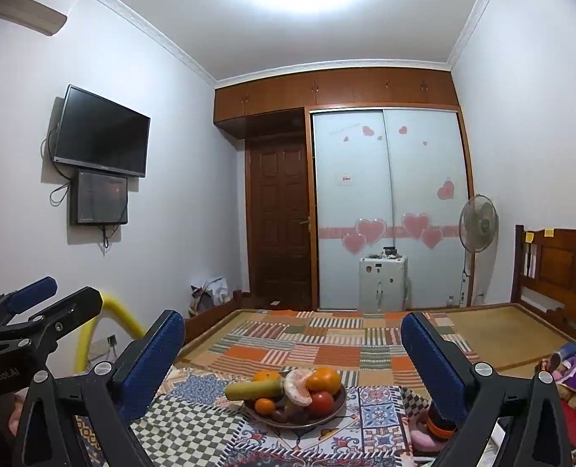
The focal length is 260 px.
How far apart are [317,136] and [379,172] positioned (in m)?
0.669

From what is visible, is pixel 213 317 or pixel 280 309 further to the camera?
pixel 280 309

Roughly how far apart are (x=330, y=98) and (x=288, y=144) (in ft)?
2.933

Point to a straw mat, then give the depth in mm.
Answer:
(499, 337), 827 mm

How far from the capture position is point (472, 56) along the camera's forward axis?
53.39 inches

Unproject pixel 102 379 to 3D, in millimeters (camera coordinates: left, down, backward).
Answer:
(62, 48, -59)

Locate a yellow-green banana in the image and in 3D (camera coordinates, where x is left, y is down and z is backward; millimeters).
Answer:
[253, 388], at (62, 275, -398)

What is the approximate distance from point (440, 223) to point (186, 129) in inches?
96.35

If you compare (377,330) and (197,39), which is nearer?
(377,330)

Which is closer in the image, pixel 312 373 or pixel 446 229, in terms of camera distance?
pixel 312 373

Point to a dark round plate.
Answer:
(338, 405)

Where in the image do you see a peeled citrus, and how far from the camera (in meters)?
(297, 388), 0.387 meters

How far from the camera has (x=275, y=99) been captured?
2.388 metres

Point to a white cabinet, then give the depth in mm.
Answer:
(382, 283), 1843 mm

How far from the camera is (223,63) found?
7.061 ft

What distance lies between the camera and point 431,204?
2065 millimetres

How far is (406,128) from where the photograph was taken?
210.5 cm

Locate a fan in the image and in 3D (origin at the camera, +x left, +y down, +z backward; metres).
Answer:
(478, 224), at (-1.370, -0.075, -1.497)

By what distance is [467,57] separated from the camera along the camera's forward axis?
1459 mm

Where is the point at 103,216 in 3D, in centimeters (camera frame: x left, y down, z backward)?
(103.7, -10.5, -118.9)

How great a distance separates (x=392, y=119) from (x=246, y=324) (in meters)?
2.138

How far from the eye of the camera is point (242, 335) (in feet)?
4.014

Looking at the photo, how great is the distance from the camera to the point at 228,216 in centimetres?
293.5
